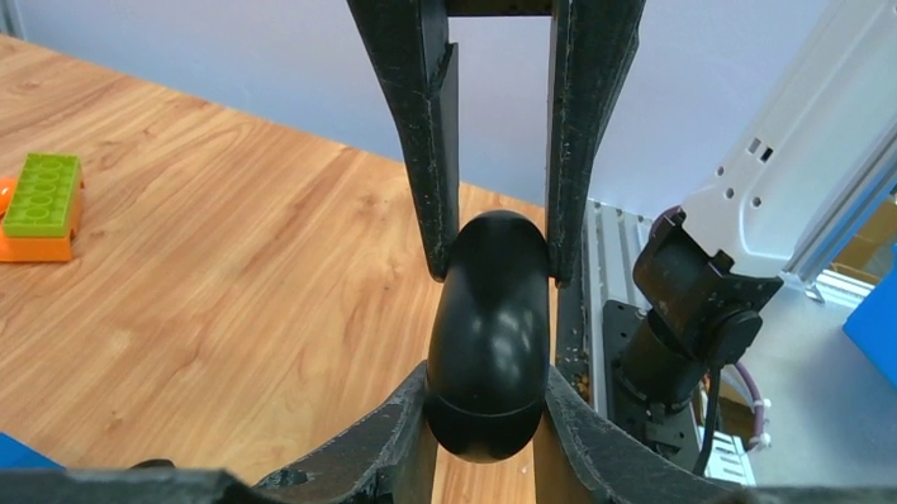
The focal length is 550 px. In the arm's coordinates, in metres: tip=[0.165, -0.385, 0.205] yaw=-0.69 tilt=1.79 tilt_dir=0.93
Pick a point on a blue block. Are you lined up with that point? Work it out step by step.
Blue block: at (3, 452)
Where the gripper would land, going straight down: (487, 372)
Offset right in the image ≈ -0.191 m
Offset up in the image ≈ 0.050 m (measured parallel to the ground, though from here the point appears below the landing spot)
Image right, in the arm's axes = (cos(yaw), sin(yaw)) = (cos(-0.69), sin(-0.69)) = (0.771, -0.637)
Image up, in the arm's axes = (-sin(yaw), cos(yaw)) = (0.637, 0.771)
Move = offset right · image right + offset up · image up = -0.191 · (0.771, -0.637) + 0.050 · (0.637, 0.771) = (-0.115, 0.160) m
New position = tip + move = (0.165, -0.385) + (-0.115, 0.160) = (0.050, -0.225) m
Distance to move = √((-0.115)² + 0.160²) = 0.197 m
Lined up (within 0.02 m)? 0.197 ≥ 0.02, so no
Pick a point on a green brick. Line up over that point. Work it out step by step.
Green brick: at (41, 205)
Where the gripper would land, going straight down: (487, 372)
Offset right in the image ≈ -0.280 m
Offset up in the image ≈ 0.231 m
Image right, in the arm's axes = (cos(yaw), sin(yaw)) = (cos(-0.69), sin(-0.69)) = (0.771, -0.637)
Image up, in the arm's axes = (-sin(yaw), cos(yaw)) = (0.637, 0.771)
Move = offset right · image right + offset up · image up = -0.280 · (0.771, -0.637) + 0.231 · (0.637, 0.771) = (-0.069, 0.356) m
New position = tip + move = (0.165, -0.385) + (-0.069, 0.356) = (0.096, -0.029) m
Distance to move = √((-0.069)² + 0.356²) = 0.363 m
Lined up to begin with (within 0.02 m)? 0.363 ≥ 0.02, so no
